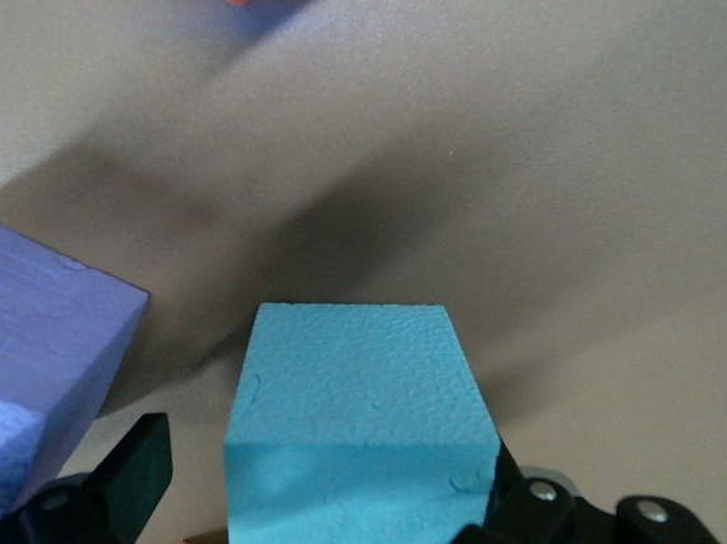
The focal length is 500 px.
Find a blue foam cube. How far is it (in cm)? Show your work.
Location: (353, 429)
Edges: (228, 423), (493, 423)
Size in the image = 493 - 228 = 265 px
Actual size ≈ 5.8 cm
Depth = focal length × actual size / size in the image = 500 × 5.8 / 265 = 10.9 cm
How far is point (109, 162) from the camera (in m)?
0.137
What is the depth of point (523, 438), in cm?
17.6
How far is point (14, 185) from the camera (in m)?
0.139
